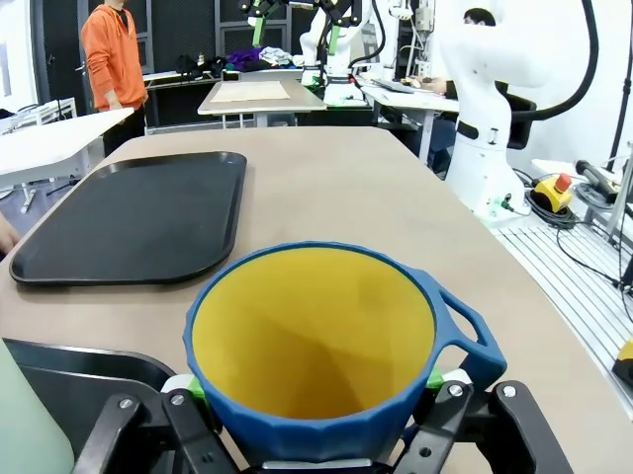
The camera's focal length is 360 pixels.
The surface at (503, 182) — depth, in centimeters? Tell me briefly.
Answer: Estimated at 66.7 centimeters.
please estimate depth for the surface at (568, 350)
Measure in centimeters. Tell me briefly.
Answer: Depth: 23.4 centimeters.
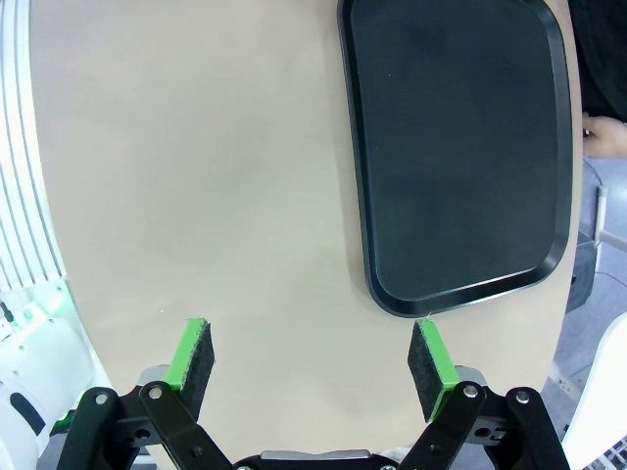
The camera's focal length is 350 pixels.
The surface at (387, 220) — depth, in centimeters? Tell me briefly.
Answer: Estimated at 32.5 centimeters.
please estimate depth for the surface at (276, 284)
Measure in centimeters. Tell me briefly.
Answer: Depth: 33.2 centimeters.
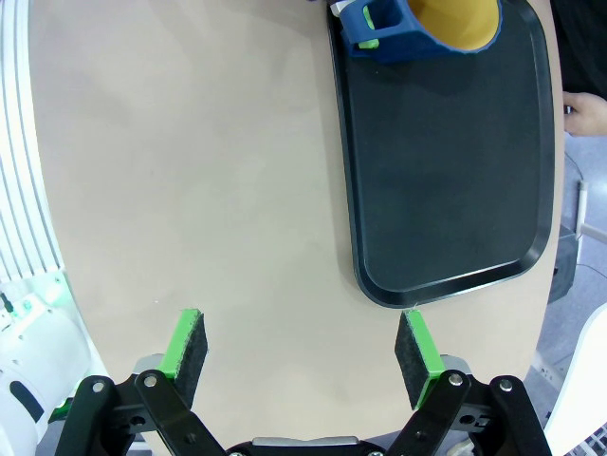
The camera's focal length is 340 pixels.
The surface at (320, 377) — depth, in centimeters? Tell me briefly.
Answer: Estimated at 38.0 centimeters.
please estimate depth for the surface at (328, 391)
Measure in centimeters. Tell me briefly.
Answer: Depth: 39.0 centimeters.
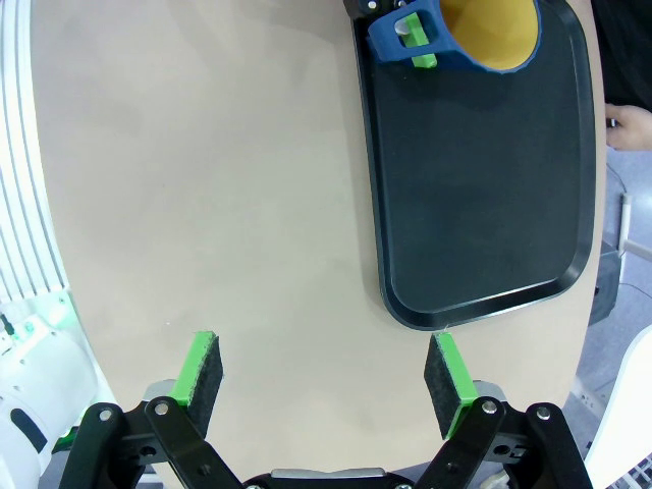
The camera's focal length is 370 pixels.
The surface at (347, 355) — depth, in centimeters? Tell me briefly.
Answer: Estimated at 36.0 centimeters.
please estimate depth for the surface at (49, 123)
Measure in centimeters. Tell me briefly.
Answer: Depth: 25.0 centimeters.
